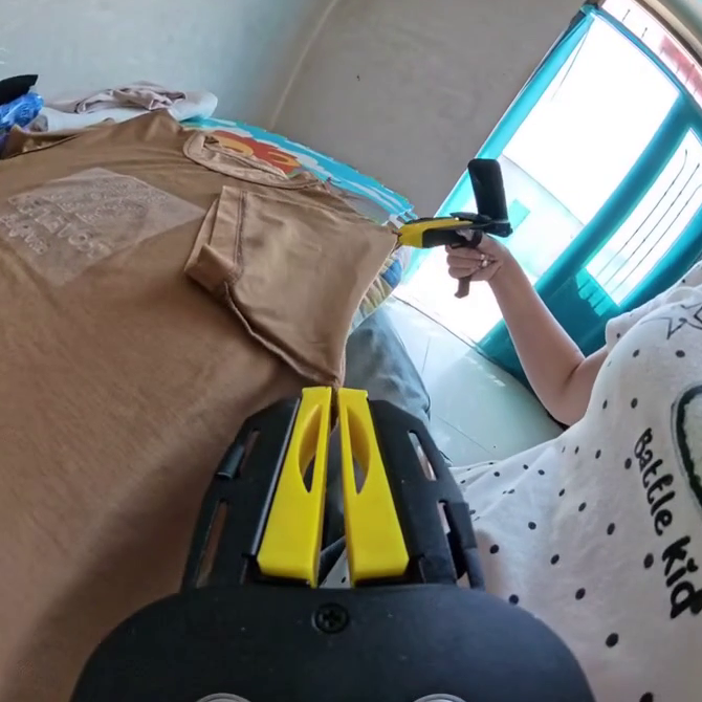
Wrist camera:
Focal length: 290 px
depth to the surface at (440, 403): 1.52 m.
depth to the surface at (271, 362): 0.21 m.
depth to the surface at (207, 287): 0.21 m.
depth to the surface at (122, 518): 0.10 m.
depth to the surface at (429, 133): 1.35 m.
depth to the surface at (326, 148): 1.53 m.
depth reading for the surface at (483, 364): 2.01 m.
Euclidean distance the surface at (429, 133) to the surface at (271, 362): 1.73 m.
